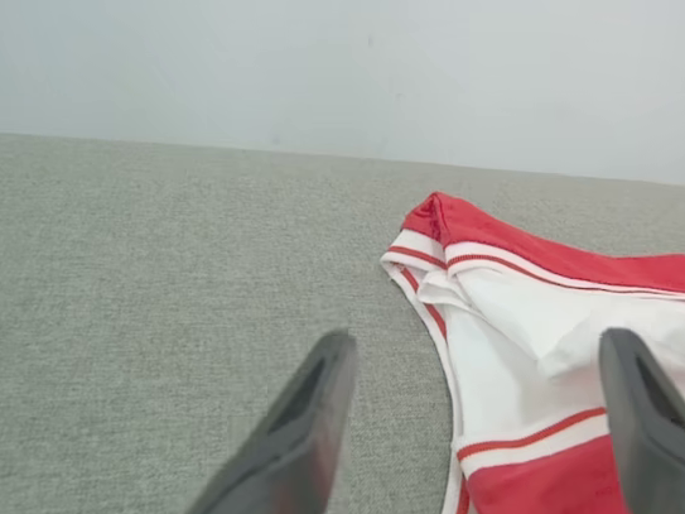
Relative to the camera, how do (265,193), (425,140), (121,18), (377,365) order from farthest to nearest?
1. (425,140)
2. (121,18)
3. (265,193)
4. (377,365)

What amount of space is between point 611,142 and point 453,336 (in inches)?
21.79

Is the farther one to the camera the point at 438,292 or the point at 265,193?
the point at 265,193

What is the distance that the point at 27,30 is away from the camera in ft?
1.852

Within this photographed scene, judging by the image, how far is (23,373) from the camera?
0.692 feet

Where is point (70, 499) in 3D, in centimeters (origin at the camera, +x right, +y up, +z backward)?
(-7.1, -6.4, -17.4)

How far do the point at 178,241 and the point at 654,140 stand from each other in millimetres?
605

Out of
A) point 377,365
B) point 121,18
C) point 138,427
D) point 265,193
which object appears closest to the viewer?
point 138,427

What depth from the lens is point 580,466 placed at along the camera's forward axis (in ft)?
0.562

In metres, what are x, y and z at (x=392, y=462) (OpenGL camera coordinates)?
(0.015, -0.064, -0.190)

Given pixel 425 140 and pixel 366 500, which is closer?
pixel 366 500

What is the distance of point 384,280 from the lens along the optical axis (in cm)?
27.3

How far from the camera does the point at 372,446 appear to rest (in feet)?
0.637

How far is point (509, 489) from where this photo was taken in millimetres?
167

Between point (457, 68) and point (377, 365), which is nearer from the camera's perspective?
point (377, 365)

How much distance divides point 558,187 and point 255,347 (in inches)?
10.94

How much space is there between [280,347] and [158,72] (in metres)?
0.434

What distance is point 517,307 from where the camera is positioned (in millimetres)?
216

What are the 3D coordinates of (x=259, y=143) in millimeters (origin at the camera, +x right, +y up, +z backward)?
(-79, 110, -632)

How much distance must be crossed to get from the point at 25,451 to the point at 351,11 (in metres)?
0.492

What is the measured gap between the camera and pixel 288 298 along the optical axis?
0.254 meters

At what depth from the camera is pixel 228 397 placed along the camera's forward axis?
0.680ft

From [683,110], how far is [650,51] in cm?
9.2
